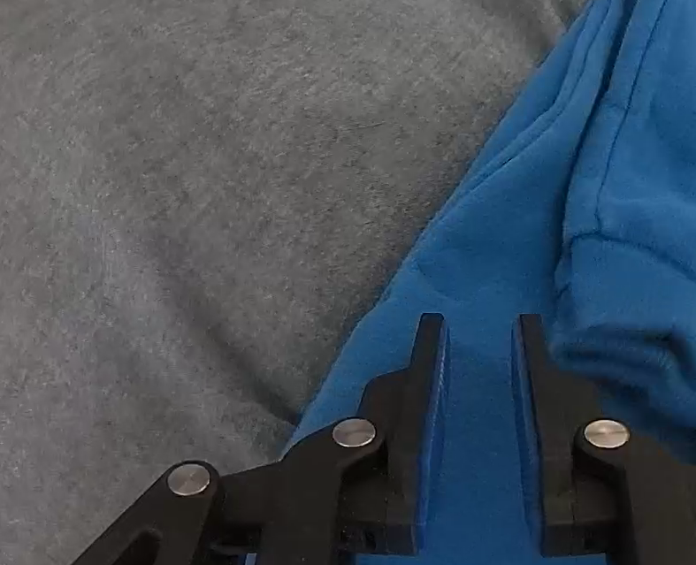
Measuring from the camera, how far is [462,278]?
14.9 centimetres

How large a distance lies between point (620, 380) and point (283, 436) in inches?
3.70

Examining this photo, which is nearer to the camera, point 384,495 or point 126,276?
point 384,495

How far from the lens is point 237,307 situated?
154mm

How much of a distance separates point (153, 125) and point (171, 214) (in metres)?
0.03

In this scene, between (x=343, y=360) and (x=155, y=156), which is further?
(x=155, y=156)

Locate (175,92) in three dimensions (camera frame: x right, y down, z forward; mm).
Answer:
(-61, -60, 170)

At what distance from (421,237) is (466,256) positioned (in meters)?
0.01

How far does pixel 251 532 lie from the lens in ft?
0.25

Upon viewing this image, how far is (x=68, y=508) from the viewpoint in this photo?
13.6cm

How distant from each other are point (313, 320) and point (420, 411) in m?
0.07

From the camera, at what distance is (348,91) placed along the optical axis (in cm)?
17.3

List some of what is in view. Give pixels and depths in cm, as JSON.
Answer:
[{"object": "grey cover", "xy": [133, 34], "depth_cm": 17.4}]

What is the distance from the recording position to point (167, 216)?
0.16 metres

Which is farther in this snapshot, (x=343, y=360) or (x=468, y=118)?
(x=468, y=118)

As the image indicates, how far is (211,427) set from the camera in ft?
0.48

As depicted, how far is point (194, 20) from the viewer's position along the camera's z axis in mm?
177

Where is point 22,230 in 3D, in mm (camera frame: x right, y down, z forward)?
(-108, -12, 155)
